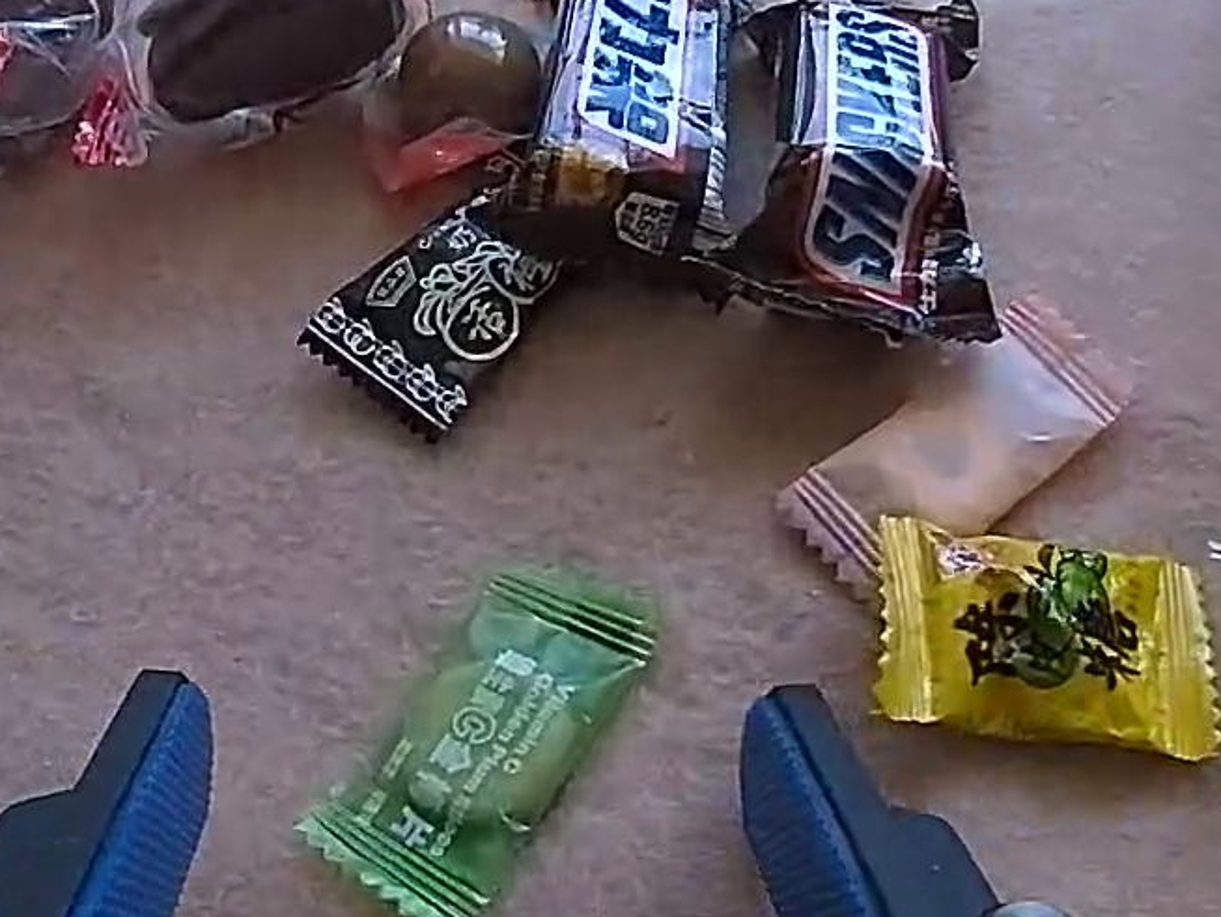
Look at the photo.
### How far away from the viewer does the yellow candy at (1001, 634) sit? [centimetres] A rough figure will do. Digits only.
12

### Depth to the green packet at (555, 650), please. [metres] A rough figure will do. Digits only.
0.14

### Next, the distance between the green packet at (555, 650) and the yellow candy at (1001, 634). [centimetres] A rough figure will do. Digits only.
5

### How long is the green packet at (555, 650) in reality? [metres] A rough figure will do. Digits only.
0.05

